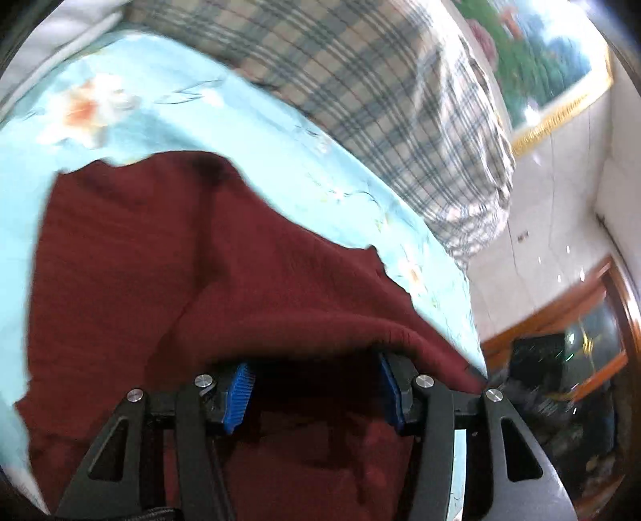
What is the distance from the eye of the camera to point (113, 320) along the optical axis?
0.323 feet

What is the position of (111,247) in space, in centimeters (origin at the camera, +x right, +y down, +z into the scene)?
(-12.1, -1.3, 10.9)

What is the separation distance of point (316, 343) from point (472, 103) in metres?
0.624

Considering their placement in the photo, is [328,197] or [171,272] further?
[328,197]

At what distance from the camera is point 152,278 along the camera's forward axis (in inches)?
4.93

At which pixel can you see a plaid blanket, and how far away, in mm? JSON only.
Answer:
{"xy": [361, 72], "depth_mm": 293}

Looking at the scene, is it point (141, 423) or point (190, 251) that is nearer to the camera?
point (141, 423)

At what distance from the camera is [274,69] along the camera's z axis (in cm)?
28.2

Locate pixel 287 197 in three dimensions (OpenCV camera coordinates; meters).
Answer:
(-0.034, -0.088, 0.295)

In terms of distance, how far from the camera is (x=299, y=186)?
1.042ft

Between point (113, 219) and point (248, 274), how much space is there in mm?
98

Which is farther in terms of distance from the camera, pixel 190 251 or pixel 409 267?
pixel 409 267

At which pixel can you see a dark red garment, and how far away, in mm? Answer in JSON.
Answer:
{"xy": [168, 273], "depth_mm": 134}

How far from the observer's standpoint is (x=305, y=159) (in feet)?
1.144

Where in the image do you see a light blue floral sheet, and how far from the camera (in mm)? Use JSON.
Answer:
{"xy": [168, 100], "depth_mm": 188}

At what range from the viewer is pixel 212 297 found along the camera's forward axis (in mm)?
131

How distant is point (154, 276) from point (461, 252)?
3.121ft

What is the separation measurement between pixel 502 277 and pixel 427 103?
66.92 inches

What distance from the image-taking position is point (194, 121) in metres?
0.210

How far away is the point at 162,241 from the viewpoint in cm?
13.8
